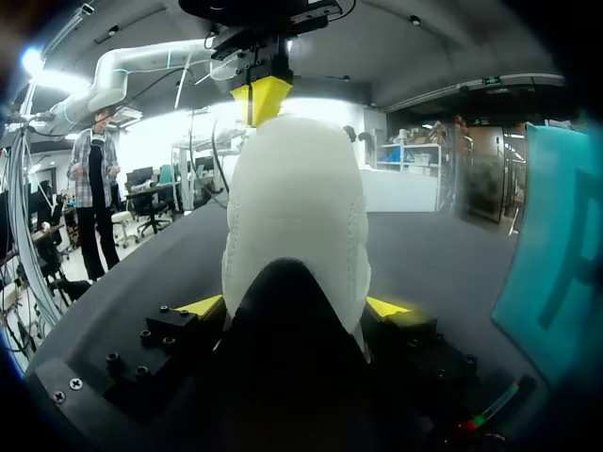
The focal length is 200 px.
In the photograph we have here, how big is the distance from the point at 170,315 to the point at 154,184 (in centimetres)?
237.6

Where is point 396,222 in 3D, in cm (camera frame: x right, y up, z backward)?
(20.2, 1.2, -36.2)

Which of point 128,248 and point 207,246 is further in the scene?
point 128,248

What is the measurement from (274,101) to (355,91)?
212.18 inches

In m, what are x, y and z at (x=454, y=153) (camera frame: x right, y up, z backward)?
(2.589, 1.208, -2.278)

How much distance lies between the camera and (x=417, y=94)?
2876mm

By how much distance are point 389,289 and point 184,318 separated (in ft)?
0.53

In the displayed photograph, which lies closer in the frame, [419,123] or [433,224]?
[433,224]

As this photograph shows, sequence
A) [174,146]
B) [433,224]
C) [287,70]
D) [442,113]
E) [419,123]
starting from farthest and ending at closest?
[419,123] > [442,113] > [174,146] > [433,224] > [287,70]

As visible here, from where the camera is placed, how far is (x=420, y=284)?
0.16 meters

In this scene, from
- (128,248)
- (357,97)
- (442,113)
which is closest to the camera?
(128,248)

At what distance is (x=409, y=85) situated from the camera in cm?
280.3

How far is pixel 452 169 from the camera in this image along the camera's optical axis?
2397 millimetres

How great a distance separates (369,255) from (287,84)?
203mm

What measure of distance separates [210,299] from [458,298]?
20.2 cm

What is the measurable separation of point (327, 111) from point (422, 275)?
5.06 m

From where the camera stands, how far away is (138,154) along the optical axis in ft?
11.12

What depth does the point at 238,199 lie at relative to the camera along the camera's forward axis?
81mm

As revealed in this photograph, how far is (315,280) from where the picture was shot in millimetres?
74

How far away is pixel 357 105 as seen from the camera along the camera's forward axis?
4254 mm

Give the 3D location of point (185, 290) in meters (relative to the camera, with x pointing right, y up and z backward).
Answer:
(-0.102, -0.057, -0.158)

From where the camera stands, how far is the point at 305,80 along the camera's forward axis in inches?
147.70

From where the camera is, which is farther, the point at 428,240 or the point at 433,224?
the point at 433,224
